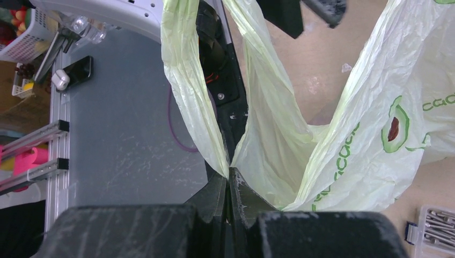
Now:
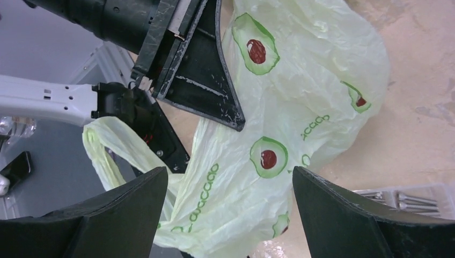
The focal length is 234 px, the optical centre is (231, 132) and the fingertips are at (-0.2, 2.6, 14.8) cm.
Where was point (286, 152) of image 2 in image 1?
[407, 125]
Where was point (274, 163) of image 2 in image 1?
[396, 135]
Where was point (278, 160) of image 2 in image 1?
[400, 133]
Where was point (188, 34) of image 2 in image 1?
out of view
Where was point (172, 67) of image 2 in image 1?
out of view
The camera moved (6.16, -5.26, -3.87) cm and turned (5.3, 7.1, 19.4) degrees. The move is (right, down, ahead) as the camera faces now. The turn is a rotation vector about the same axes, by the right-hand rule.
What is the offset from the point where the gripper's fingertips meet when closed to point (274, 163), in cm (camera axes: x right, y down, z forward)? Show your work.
In image 1: (396, 135)
Lens distortion: small
Corrected for the turn = (396, 135) rotated by (-5.3, -7.1, -19.4) degrees = (352, 109)
Parallax in x = 352 - 274 = 78 px
Pixels from centre = 352 - 231 = 121 px
Depth = (focal length * move right - pixels from centre * move ahead) / parallax = (234 * 6.16 - 121 * (-3.87)) / 78 = (1441.44 - (-468.27)) / 78 = 1909.71 / 78 = 24.5 cm
Right of the camera = (x - centre x) * depth / focal length = (274 - 231) * 24.5 / 234 = 4.5 cm
Down from the camera = (y - centre y) * depth / focal length = (163 - 132) * 24.5 / 234 = 3.2 cm
From the fingertips = (right, down, depth) - fingertips = (4.5, 3.2, 24.5) - (-0.2, 2.6, 14.8) = (4.7, 0.6, 9.7) cm
Between the fingers? no
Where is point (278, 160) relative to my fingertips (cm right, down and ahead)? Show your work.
In image 1: (400, 133)
Lens distortion: small
Corrected for the turn = (400, 133) rotated by (-5.3, -7.1, -19.4) degrees = (354, 106)
Parallax in x = 354 - 278 = 76 px
Pixels from centre = 354 - 231 = 123 px
Depth = (focal length * move right - pixels from centre * move ahead) / parallax = (234 * 6.16 - 123 * (-3.87)) / 76 = (1441.44 - (-476.01)) / 76 = 1917.45 / 76 = 25.2 cm
Right of the camera = (x - centre x) * depth / focal length = (278 - 231) * 25.2 / 234 = 5.1 cm
Down from the camera = (y - centre y) * depth / focal length = (160 - 132) * 25.2 / 234 = 3.0 cm
From the fingertips = (right, down, depth) - fingertips = (5.1, 3.0, 25.2) - (-0.2, 2.6, 14.8) = (5.3, 0.4, 10.4) cm
Between the fingers? no
